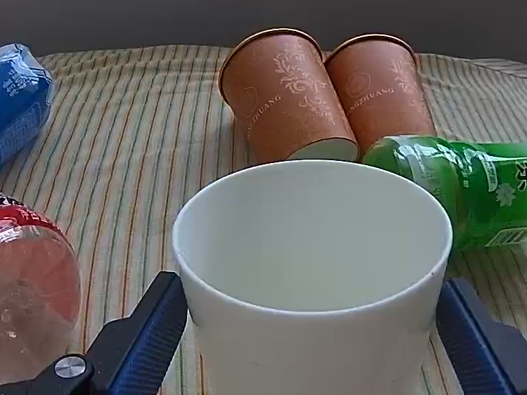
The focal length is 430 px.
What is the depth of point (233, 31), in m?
0.459
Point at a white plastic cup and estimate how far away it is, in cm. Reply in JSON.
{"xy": [308, 266], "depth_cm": 14.5}
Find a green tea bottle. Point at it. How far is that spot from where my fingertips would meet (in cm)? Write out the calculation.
Where the fingertips would meet: pixel (306, 284), depth ≈ 13.1 cm
Green tea bottle: pixel (499, 192), depth ≈ 20.6 cm
Forward = object depth - fingertip depth = 20.6 - 13.1 = 7.5 cm
Right of the fingertips ≈ 9.8 cm
Down from the fingertips ≈ -2.4 cm
Straight-line distance = sqrt(forward^2 + right^2 + down^2) = sqrt(7.5^2 + 9.8^2 + (-2.4)^2) = 12.6 cm
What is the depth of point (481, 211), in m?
0.200
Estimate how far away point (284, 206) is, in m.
0.139
